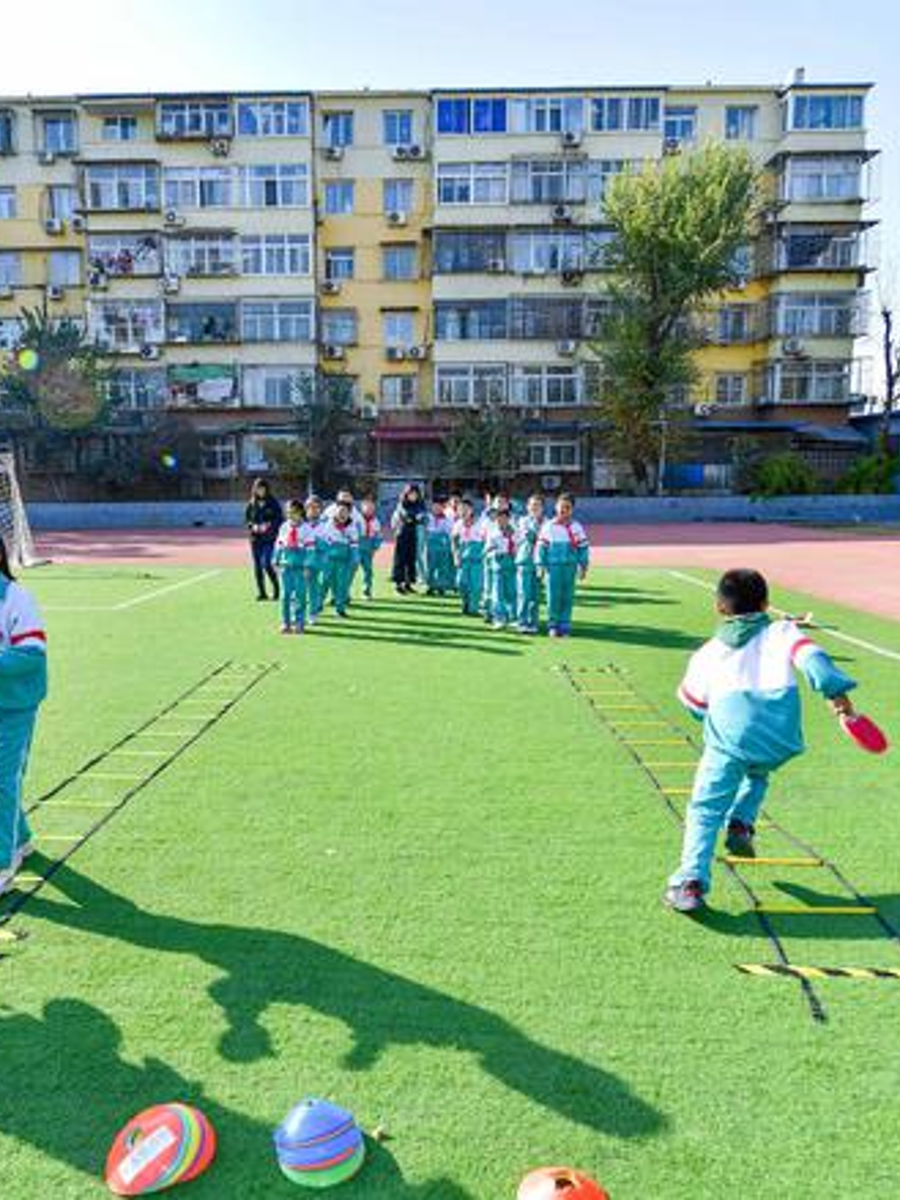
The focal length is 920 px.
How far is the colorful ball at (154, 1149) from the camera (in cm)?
268.8
